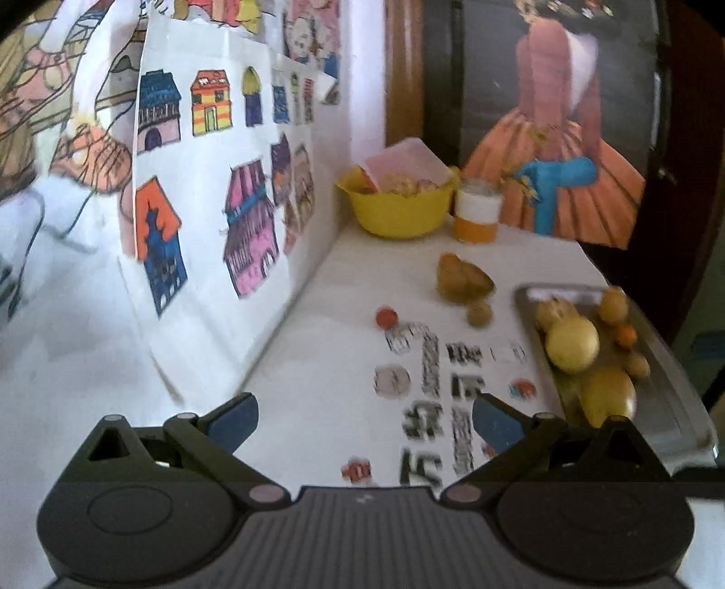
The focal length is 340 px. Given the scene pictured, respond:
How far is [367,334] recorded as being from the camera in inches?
14.32

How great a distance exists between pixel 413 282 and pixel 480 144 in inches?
22.15

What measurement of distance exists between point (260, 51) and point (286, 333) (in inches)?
11.31

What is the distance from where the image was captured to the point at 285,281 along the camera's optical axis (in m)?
0.338

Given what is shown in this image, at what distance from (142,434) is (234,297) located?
192 mm

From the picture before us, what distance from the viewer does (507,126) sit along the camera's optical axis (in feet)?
2.357

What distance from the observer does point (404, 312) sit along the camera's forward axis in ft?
1.302

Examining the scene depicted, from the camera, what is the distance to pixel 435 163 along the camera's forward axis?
1.818 ft

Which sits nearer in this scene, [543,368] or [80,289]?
[80,289]

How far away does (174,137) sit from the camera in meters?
0.158

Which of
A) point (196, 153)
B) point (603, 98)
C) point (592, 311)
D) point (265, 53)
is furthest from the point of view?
point (603, 98)

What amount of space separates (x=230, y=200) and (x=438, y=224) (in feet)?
1.358

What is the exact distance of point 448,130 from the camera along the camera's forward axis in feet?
2.496

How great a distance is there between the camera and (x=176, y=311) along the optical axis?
194 millimetres

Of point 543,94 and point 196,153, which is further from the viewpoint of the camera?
point 543,94

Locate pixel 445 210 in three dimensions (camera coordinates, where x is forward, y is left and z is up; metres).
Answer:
(0.550, -0.138, 0.180)

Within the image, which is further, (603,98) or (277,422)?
(603,98)

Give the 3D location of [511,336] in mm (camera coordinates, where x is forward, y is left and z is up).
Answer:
(358, -167, -25)

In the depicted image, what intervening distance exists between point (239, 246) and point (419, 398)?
0.660 ft

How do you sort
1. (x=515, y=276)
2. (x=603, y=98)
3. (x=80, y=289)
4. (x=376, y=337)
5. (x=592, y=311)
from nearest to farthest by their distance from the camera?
1. (x=80, y=289)
2. (x=376, y=337)
3. (x=592, y=311)
4. (x=515, y=276)
5. (x=603, y=98)

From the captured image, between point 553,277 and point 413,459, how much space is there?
0.395m

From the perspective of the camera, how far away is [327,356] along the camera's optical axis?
0.333 metres

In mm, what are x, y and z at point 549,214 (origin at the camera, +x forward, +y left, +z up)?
(828, -528, 286)
